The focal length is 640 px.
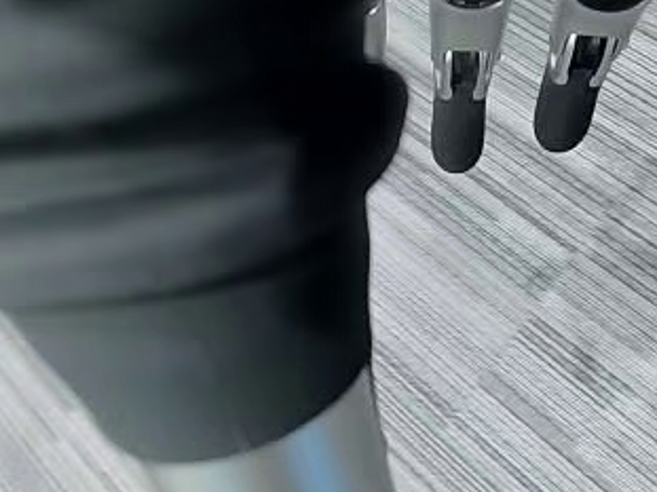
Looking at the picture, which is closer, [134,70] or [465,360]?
[134,70]

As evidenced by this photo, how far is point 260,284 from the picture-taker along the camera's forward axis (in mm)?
61

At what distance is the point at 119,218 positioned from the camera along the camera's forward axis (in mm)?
56

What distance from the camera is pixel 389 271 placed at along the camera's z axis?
680 mm

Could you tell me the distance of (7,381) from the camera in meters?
1.004

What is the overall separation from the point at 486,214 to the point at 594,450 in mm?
243

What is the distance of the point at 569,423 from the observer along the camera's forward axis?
0.559 meters

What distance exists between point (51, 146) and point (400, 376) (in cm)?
62.1

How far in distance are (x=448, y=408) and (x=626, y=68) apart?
1.188ft

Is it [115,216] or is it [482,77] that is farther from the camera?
[482,77]

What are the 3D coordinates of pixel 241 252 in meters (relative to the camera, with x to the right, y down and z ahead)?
(-0.008, 0.001, 0.058)

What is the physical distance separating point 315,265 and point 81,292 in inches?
0.80

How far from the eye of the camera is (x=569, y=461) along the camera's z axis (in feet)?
1.818

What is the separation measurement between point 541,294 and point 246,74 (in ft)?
1.873

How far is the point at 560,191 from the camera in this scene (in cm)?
58.2

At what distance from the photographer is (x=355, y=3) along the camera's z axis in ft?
0.178

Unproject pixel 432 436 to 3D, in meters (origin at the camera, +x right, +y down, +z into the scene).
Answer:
(0.102, 0.188, 0.621)

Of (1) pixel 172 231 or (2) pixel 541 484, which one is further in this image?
(2) pixel 541 484

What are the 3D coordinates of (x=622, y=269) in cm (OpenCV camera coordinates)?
(26.0, 2.1, 54.1)

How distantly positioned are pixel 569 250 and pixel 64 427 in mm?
719

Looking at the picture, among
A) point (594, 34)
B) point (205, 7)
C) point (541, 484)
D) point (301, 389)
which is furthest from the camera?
point (541, 484)

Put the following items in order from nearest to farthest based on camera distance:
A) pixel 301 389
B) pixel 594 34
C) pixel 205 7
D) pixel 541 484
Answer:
pixel 205 7 < pixel 301 389 < pixel 594 34 < pixel 541 484

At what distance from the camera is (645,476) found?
52.4cm
